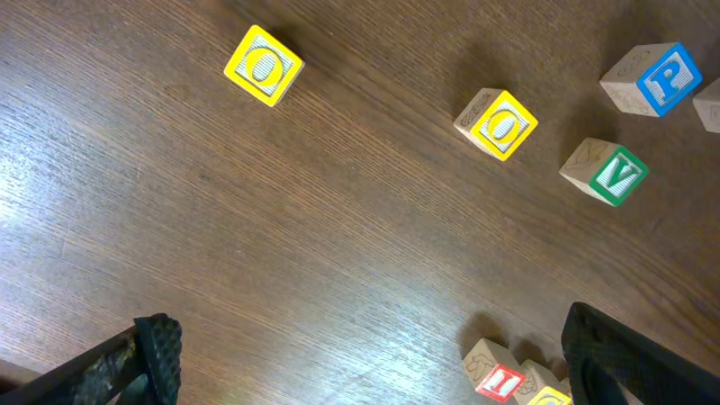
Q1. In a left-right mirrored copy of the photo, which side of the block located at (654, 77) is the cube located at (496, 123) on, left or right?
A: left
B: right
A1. B

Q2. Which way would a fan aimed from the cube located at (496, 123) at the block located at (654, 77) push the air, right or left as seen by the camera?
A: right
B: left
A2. A

